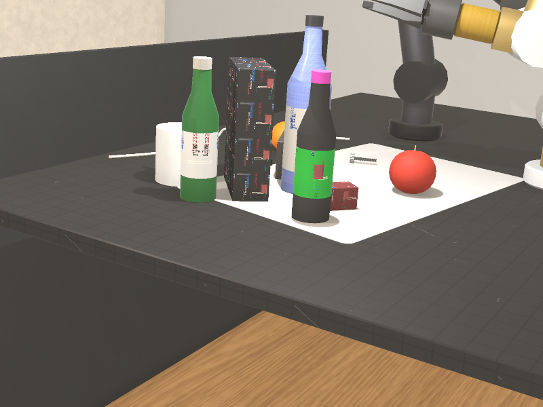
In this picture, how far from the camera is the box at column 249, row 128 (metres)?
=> About 1.30 m
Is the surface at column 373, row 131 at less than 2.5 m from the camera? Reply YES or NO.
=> YES
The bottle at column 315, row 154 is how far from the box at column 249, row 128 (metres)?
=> About 0.14 m
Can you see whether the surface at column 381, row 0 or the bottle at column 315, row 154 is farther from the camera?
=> The surface at column 381, row 0
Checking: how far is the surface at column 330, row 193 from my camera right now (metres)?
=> About 1.25 m
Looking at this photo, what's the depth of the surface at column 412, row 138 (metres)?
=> About 1.87 m
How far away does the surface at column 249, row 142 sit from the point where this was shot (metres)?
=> About 1.30 m
